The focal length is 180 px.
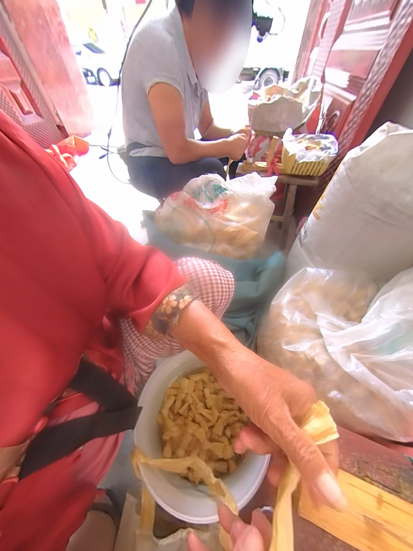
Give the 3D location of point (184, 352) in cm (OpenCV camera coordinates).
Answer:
(-5.6, 19.8, 47.4)

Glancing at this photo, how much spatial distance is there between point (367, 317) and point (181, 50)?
927mm

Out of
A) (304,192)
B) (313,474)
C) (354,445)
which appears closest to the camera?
(313,474)

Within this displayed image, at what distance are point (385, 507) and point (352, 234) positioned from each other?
0.472 metres

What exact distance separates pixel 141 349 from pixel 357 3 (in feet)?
4.761

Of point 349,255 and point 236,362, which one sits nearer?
point 236,362

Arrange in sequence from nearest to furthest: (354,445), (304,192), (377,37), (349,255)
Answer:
(354,445) → (349,255) → (377,37) → (304,192)

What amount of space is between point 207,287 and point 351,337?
0.317 m

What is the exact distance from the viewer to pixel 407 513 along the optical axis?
0.531ft

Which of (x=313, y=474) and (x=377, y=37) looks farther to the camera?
(x=377, y=37)

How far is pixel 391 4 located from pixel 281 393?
1.111 metres

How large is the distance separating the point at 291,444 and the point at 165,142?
859mm

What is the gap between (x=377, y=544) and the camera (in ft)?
0.498

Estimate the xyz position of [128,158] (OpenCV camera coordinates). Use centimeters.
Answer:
(-35.0, -52.2, 82.5)

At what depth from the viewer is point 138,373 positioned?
1.224 ft

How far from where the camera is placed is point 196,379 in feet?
1.727

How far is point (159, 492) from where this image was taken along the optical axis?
0.324m

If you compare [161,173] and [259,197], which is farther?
[161,173]

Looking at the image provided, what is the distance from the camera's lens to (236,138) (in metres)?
0.755

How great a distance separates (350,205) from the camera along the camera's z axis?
429 mm

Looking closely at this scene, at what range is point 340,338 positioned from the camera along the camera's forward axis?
379mm

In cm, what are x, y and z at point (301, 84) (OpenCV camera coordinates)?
(47.9, -96.0, 92.7)

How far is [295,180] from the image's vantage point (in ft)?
2.586
